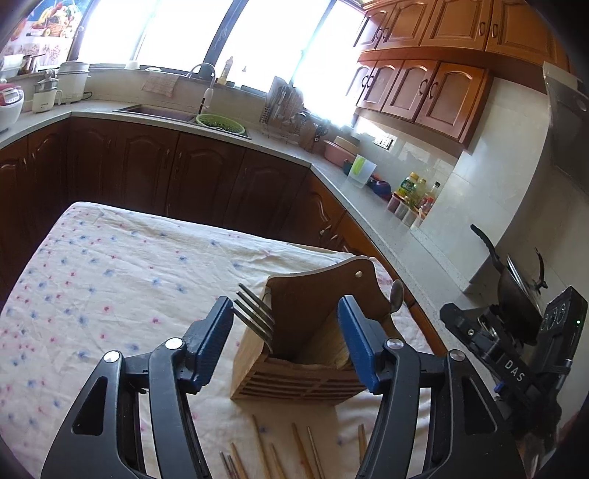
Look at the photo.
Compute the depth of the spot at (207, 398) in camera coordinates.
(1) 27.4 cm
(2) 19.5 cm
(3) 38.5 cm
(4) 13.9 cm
2
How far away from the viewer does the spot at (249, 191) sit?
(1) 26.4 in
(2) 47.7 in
2
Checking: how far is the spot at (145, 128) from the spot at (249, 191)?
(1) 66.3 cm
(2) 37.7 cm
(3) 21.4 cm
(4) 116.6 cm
1
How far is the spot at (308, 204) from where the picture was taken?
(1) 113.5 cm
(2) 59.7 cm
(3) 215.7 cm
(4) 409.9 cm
1
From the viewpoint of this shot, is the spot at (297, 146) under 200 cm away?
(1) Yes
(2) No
1
